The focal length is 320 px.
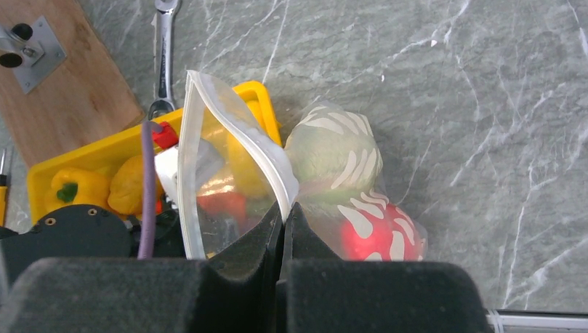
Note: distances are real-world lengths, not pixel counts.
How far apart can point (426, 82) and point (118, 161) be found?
0.44 metres

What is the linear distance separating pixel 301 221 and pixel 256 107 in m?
0.29

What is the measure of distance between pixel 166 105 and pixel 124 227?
0.972 ft

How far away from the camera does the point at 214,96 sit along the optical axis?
0.566ft

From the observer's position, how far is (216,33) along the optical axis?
46.7cm

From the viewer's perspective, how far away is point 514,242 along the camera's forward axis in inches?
13.57

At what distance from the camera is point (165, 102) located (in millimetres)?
471

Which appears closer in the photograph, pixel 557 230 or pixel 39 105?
pixel 557 230

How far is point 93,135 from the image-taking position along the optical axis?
0.49m

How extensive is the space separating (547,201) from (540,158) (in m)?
0.05

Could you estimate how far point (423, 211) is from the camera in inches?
14.63

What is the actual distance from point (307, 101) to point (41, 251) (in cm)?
31.9

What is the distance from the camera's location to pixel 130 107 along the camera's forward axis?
0.48 m

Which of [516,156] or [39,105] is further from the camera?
[39,105]

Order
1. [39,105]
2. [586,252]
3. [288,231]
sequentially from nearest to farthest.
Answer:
[288,231]
[586,252]
[39,105]

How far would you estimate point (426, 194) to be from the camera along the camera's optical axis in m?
0.37

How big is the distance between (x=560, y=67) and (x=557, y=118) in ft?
0.19

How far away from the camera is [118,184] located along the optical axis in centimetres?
41.5

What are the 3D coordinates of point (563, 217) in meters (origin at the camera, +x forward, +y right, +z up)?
(0.335, 0.294, -0.055)

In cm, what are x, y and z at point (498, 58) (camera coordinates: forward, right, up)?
(36.8, 24.4, 12.8)

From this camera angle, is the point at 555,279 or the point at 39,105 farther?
the point at 39,105

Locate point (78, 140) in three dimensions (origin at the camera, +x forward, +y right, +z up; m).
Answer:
(0.494, -0.338, 0.040)

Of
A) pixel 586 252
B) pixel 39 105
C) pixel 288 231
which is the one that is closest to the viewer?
pixel 288 231
